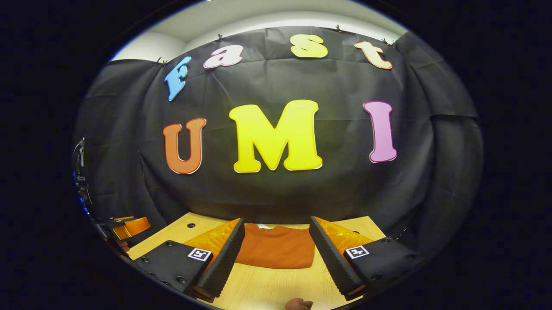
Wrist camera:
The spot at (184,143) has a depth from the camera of 47.7 centimeters.
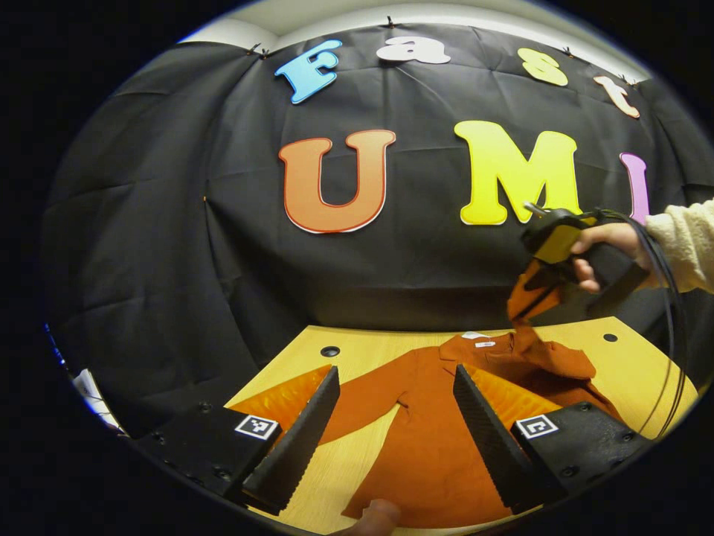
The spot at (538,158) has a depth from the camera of 37.7 centimeters.
